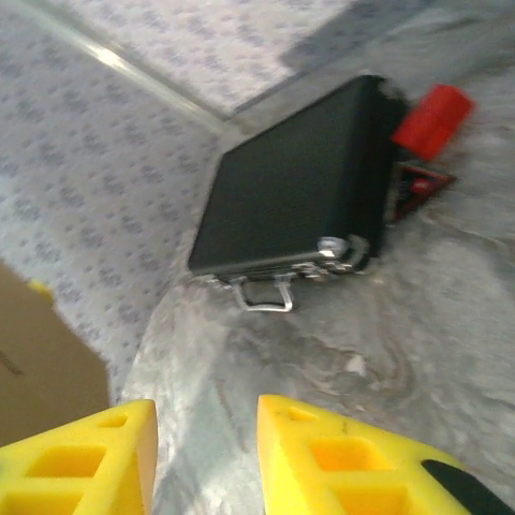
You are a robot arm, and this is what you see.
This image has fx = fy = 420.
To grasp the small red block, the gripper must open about 4.0 centimeters.
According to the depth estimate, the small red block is 37.1 centimeters from the camera.
